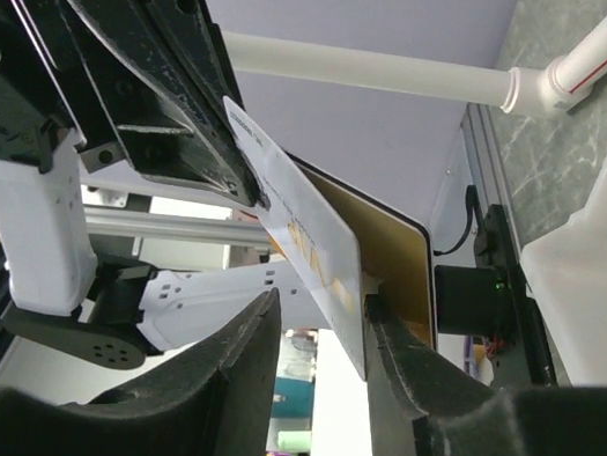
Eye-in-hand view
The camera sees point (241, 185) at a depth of 0.176 metres.
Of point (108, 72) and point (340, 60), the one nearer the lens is point (108, 72).
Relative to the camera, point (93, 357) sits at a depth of 0.483 metres.
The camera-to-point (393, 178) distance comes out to 0.743 metres.
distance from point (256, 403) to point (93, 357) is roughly 0.437 metres
